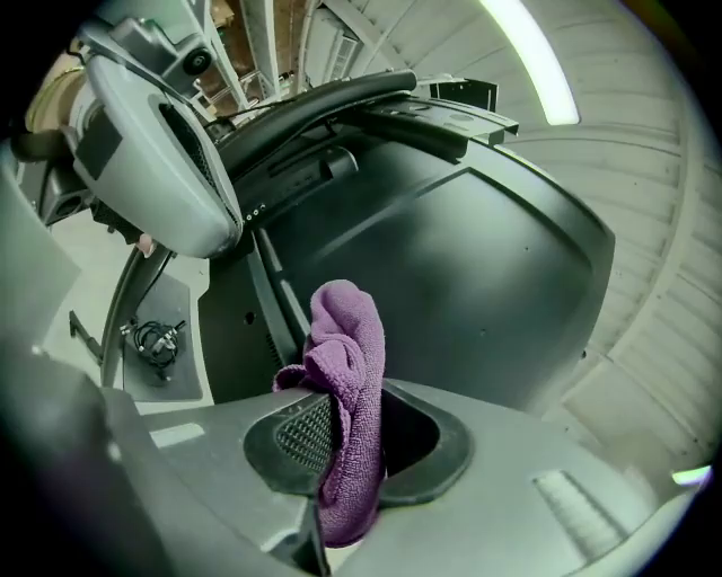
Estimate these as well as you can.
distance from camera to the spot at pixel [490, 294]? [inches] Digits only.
5.2
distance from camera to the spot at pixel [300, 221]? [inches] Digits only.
8.7
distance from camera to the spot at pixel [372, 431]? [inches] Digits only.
3.0
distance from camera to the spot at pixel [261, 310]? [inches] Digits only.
5.6
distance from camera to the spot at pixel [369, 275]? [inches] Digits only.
6.4
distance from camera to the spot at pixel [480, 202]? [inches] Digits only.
7.0
